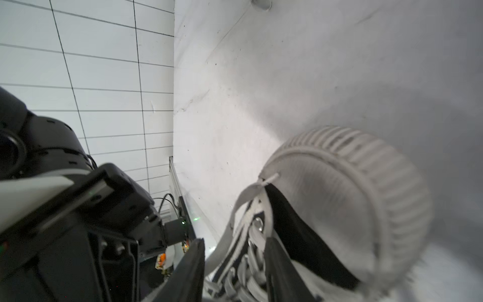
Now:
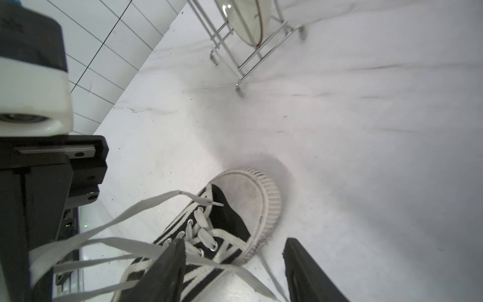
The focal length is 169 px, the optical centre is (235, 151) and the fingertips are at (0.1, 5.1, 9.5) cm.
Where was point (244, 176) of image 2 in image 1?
[308, 157]
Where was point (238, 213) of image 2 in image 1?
[317, 231]
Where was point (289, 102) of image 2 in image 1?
out of view
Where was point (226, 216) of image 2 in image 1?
[302, 235]
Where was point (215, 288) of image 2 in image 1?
out of view
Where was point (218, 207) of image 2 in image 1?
[287, 219]
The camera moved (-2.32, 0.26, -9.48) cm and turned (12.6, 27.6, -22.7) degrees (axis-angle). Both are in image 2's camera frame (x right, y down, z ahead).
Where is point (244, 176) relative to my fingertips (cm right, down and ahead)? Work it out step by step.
Match in image 1: (308, 157)
Lens distortion: small
With the camera's turn undone = (308, 157) rotated by (-12.6, -27.6, 22.7) degrees = (210, 204)
Shift in x = 210 − 244 = -34 px
Pixels from centre = 210 − 235 = -25 px
Depth = (focal length × move right − pixels from centre × move ahead) / shift = (169 × (-2.32) − (-25) × (-9.48)) / (-34) = (-392.08 − 237) / (-34) = -629.08 / (-34) = 18.5 cm
Right of the camera = (x − centre x) × depth / focal length = (244 − 235) × 18.5 / 169 = 1.0 cm
Down from the camera = (y − centre y) × depth / focal length = (176 − 151) × 18.5 / 169 = 2.7 cm
Offset = (right, down, depth) − fingertips = (1.0, 2.7, 18.5) − (0.1, 5.1, 9.5) = (0.9, -2.4, 9.0) cm
Would the fingertips close on that exact spot? no
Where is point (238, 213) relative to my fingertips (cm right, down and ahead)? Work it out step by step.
Match in image 1: (317, 231)
Lens distortion: small
With the camera's turn undone = (317, 231) rotated by (-12.6, -27.6, 22.7) degrees = (190, 287)
Shift in y = 287 − 213 = 74 px
Pixels from centre = 287 − 151 = 136 px
Depth = (focal length × move down − pixels from centre × move ahead) / shift = (169 × 0.26 − 136 × (-9.48)) / 74 = (43.94 − (-1289.28)) / 74 = 1333.22 / 74 = 18.0 cm
Right of the camera ≈ 0.4 cm
Down from the camera ≈ 6.2 cm
Offset = (right, down, depth) − fingertips = (0.4, 6.2, 18.0) − (0.1, 5.1, 9.5) = (0.3, 1.1, 8.5) cm
Would the fingertips close on that exact spot? no
